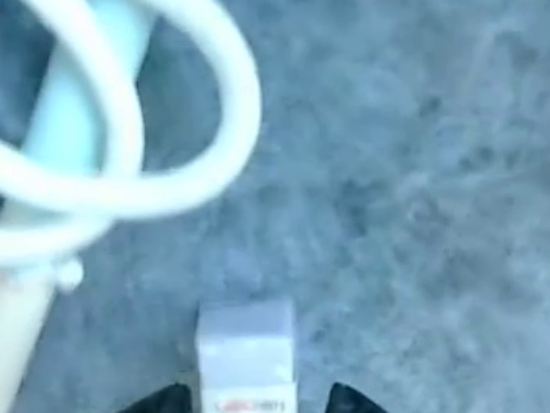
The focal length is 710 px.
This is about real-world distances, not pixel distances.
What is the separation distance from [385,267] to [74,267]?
0.170 ft

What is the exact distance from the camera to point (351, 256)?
0.121 metres

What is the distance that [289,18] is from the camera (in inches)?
4.35

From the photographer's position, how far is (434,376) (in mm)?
128

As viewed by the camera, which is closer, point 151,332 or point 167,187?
point 167,187

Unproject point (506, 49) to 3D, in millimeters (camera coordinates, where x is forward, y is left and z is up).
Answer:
(112, -35, 24)

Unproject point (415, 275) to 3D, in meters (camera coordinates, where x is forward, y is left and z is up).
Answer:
(0.122, -0.024, -0.012)

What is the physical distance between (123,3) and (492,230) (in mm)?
69

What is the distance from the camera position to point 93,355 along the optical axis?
0.412ft

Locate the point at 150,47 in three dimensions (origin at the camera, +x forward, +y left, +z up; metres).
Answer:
(0.112, 0.019, 0.024)

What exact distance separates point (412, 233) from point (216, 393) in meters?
0.042

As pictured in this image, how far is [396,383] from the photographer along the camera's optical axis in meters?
0.128

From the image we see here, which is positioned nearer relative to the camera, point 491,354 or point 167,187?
point 167,187

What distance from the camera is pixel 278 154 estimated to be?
0.382 feet

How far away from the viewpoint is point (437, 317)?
125mm

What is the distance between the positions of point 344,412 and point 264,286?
1.00 inches

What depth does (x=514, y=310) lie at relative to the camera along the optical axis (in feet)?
0.408

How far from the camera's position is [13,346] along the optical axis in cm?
11.5

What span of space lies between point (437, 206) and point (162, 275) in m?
0.048

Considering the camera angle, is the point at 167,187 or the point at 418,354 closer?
the point at 167,187
